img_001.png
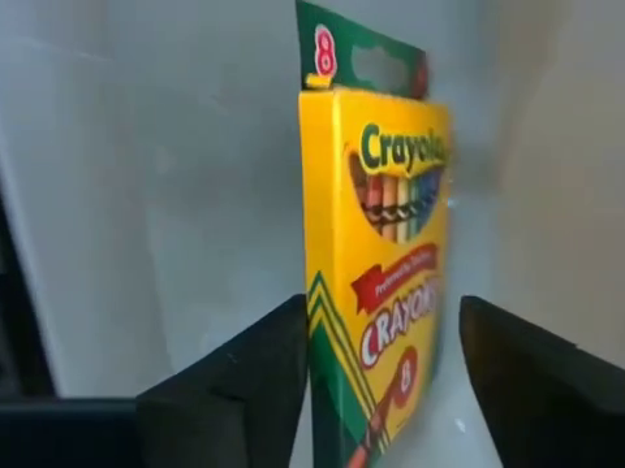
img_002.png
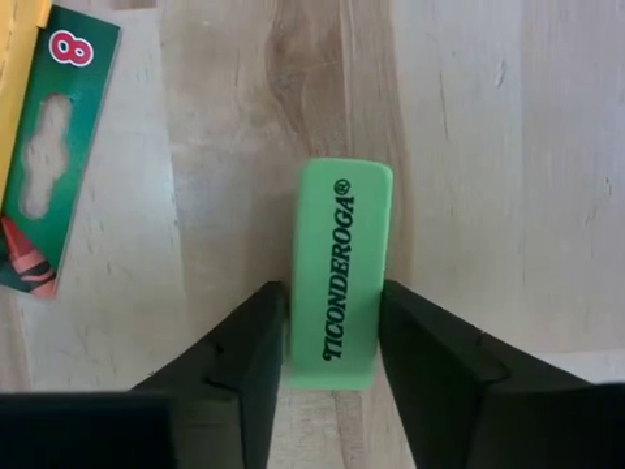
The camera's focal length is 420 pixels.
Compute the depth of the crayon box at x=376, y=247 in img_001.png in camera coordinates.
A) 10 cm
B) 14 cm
A
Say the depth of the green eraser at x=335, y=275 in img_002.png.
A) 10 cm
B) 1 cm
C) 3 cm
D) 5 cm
A
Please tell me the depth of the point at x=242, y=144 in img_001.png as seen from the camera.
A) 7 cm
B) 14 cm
B
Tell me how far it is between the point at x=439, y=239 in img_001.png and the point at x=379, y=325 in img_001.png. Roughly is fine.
5 cm
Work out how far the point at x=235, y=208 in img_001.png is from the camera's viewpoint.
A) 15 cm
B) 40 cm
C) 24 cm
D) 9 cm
A
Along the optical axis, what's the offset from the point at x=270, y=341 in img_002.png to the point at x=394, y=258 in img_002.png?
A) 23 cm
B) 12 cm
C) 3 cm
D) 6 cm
C
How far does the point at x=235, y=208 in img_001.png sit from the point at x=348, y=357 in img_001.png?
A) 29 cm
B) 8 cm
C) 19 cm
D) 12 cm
B
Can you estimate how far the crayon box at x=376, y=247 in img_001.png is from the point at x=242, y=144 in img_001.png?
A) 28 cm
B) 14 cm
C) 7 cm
C
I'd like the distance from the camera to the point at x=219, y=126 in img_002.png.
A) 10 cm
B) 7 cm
A
